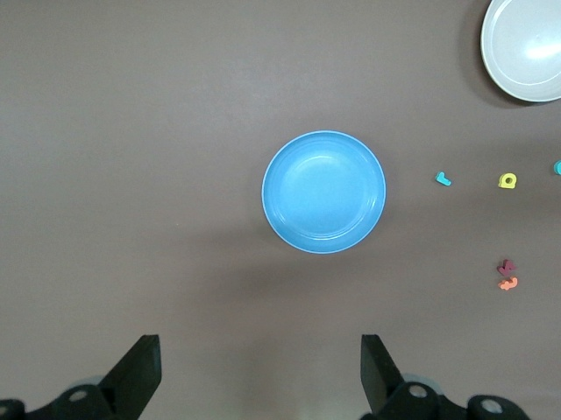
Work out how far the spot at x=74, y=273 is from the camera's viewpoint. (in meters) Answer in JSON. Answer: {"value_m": 0.582}
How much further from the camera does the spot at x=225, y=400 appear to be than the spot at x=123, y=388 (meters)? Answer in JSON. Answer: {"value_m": 0.518}
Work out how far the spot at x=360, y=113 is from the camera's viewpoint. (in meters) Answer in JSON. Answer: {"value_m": 0.541}
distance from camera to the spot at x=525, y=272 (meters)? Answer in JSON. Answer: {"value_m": 0.596}
